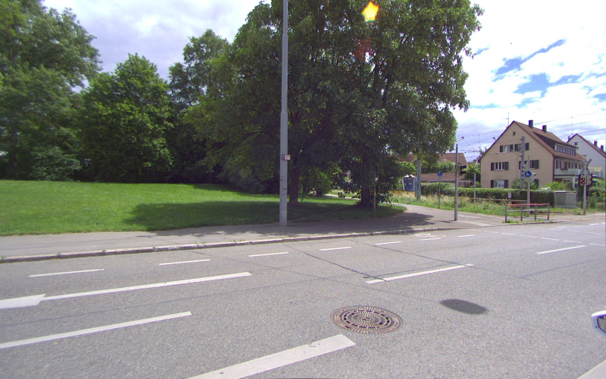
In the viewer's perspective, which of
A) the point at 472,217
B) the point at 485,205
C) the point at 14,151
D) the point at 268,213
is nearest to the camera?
the point at 268,213

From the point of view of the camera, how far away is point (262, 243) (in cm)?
868

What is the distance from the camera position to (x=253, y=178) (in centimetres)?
3405

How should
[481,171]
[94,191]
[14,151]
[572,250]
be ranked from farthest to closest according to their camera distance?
1. [481,171]
2. [14,151]
3. [94,191]
4. [572,250]

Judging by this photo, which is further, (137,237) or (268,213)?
(268,213)

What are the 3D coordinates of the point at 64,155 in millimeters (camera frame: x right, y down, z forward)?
(-28654, -4182, 36916)

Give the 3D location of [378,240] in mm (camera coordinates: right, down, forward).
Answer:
(2272, 1450, 9698)

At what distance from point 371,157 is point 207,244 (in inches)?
393

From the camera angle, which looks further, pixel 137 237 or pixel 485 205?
pixel 485 205

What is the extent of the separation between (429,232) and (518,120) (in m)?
52.2

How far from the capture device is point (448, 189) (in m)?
44.0

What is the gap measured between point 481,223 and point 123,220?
15544 millimetres

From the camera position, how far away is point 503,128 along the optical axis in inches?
2038

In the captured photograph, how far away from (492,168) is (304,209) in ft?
160

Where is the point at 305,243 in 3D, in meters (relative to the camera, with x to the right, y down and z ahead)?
(0.02, 1.44, 8.98)

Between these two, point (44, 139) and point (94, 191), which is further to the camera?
point (44, 139)

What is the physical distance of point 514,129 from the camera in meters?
50.5

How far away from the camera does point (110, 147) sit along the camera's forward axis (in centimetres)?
3258

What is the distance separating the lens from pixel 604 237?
10.8m

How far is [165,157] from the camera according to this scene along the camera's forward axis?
116ft

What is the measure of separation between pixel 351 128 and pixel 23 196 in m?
17.6

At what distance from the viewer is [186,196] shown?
22510mm

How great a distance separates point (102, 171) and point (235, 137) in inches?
909
